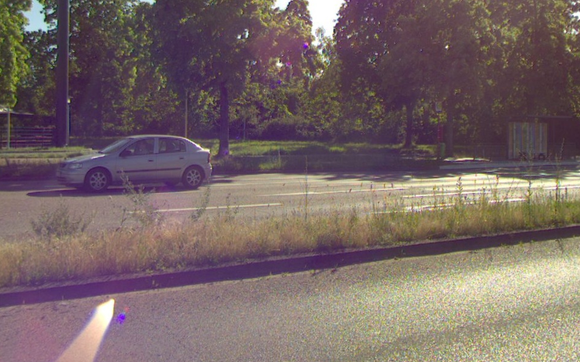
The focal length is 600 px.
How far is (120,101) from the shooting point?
60228 millimetres

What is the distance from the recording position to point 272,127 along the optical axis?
54901 millimetres

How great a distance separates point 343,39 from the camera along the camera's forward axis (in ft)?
145

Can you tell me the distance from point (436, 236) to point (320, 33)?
4866 centimetres

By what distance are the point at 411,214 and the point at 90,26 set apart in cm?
4500

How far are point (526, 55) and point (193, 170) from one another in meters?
31.8

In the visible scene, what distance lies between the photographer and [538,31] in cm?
4099

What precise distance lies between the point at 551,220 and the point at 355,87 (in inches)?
1382

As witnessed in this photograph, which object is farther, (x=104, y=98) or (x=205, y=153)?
(x=104, y=98)

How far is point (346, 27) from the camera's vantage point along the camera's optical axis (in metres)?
43.4

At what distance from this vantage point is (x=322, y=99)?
54063 mm

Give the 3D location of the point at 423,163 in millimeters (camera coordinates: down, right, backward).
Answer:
(-846, 6387, -29383)

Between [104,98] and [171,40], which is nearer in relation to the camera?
[171,40]

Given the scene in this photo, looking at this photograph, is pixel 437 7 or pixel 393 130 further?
pixel 393 130

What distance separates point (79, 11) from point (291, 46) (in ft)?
104

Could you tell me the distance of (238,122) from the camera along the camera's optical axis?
55437mm

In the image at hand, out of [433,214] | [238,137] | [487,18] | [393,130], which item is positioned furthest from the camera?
[393,130]

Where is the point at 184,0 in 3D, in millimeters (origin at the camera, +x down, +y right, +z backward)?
(-7603, -4630, -25401)

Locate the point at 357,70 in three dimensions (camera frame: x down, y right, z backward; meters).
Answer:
(-7.55, 4.71, -42.22)

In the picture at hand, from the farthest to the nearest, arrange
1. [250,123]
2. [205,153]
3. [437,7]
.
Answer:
[250,123] > [437,7] > [205,153]

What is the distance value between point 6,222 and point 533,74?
36961mm

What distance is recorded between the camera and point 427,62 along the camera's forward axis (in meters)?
34.5

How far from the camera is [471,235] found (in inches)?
311
